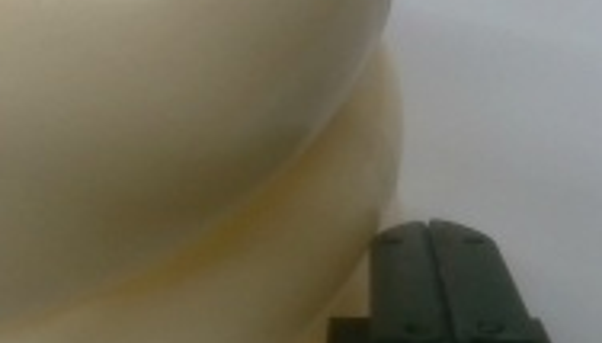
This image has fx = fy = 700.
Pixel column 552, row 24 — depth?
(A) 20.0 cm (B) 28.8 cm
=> A
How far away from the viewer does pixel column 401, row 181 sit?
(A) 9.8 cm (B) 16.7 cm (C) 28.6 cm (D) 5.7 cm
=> B
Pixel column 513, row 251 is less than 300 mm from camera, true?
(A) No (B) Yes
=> B
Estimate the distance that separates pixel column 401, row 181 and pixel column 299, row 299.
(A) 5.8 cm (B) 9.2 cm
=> A
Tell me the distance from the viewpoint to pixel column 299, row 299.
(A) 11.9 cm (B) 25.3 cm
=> A
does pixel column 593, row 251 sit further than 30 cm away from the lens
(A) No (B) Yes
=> A
